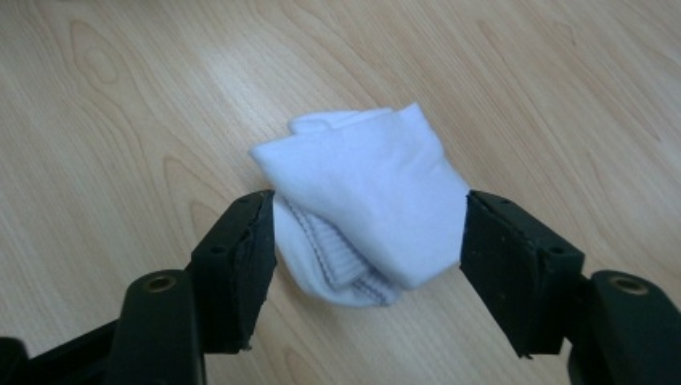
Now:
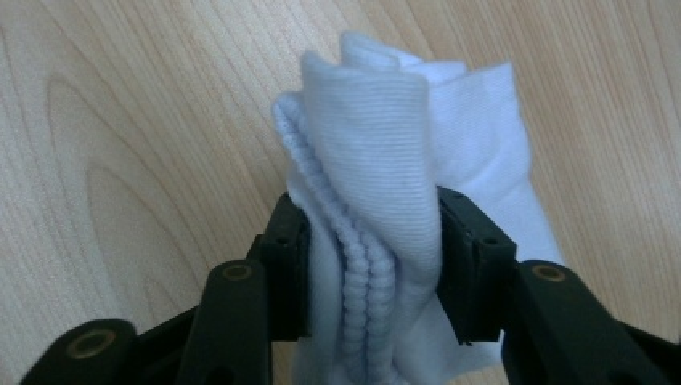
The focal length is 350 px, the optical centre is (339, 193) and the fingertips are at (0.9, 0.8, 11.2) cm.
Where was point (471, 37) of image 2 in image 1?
[401, 95]
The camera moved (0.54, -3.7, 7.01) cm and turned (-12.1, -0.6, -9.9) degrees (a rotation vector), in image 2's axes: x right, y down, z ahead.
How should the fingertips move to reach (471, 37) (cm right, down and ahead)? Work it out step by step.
In image 1: (401, 95)
Lens distortion: small
With the camera's turn undone = (401, 95) rotated by (12.1, 0.6, 9.9) degrees = (434, 23)
Disparity in x = 434 - 471 = -37 px
Pixels from centre = 434 - 339 = 95 px
Depth = (focal length · move right - pixels from centre · move ahead) / disparity = (350 · 0.54 - 95 · 7.01) / (-37) = (189 - 665.95) / (-37) = -476.95 / (-37) = 12.9 cm
Right of the camera = (x - centre x) · depth / focal length = (471 - 339) · 12.9 / 350 = 4.9 cm
Down from the camera = (y - centre y) · depth / focal length = (37 - 193) · 12.9 / 350 = -5.7 cm
Offset = (right, down, depth) - fingertips = (4.9, -5.7, 12.9) - (0.9, 0.8, 11.2) = (4.0, -6.5, 1.7) cm
Would closing now pinch that exact spot? no
